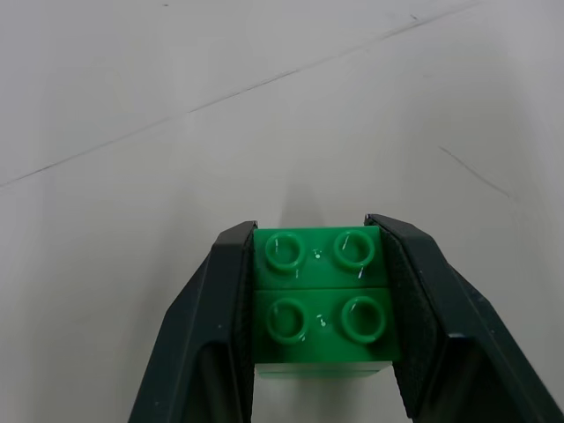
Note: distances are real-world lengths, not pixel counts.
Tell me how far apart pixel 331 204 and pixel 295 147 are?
3.3 cm

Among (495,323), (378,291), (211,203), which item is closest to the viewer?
(495,323)

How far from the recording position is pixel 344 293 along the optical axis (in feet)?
0.268

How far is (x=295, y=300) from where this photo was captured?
0.078 metres

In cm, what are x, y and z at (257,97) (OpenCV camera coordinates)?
(-1.3, -5.5, 17.2)

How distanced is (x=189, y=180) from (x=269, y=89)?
2.46 inches

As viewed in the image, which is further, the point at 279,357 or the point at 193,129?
the point at 193,129

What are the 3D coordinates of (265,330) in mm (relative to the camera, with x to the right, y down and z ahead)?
(-4, 27, 78)

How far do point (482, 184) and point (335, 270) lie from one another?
96mm

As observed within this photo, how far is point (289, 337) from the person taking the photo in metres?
0.075

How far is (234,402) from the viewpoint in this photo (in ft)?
0.210

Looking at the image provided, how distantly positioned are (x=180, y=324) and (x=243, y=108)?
127 millimetres

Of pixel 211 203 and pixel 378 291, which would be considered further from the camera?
pixel 211 203

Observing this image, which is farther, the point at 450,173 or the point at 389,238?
the point at 450,173

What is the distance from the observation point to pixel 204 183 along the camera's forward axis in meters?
0.148

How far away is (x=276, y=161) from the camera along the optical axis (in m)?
0.153

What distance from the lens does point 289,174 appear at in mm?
150

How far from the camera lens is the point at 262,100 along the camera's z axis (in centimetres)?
17.1

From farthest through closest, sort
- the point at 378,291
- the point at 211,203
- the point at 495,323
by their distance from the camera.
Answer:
the point at 211,203 → the point at 378,291 → the point at 495,323

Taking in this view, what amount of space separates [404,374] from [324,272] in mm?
27

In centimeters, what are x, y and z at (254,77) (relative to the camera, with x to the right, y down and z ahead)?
(-1.5, -6.7, 17.8)

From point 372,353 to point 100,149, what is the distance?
5.81 inches

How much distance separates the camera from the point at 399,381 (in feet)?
0.248
